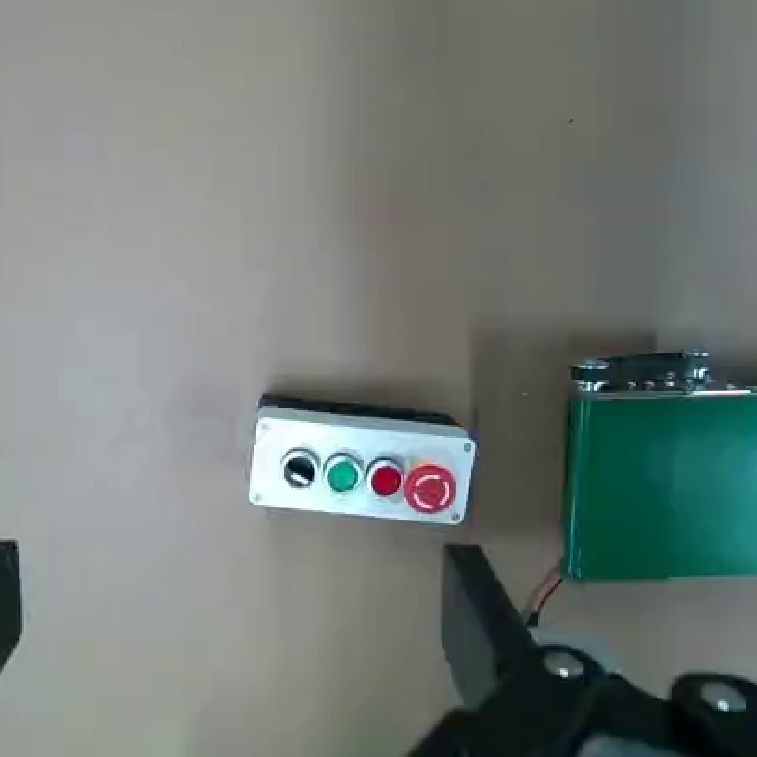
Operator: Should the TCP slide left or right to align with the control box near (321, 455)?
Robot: Right
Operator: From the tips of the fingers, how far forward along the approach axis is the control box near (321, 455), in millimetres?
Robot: Roughly 389 mm
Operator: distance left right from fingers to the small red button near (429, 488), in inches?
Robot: Right: 4.7 in
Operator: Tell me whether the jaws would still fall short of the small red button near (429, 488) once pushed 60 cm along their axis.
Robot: No
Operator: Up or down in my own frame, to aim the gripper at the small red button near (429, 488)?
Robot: Down
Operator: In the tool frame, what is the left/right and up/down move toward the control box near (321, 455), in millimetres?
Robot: Right: 38 mm, then down: 102 mm
